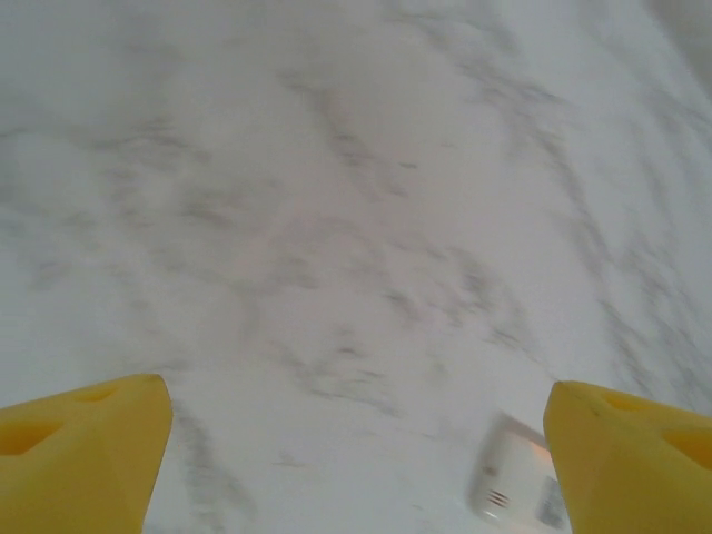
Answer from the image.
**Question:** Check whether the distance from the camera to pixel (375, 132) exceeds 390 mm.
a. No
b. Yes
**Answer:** a.

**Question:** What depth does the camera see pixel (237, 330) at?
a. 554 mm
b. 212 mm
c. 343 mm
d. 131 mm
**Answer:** b.

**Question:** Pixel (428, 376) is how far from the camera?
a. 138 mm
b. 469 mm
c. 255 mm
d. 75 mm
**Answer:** c.

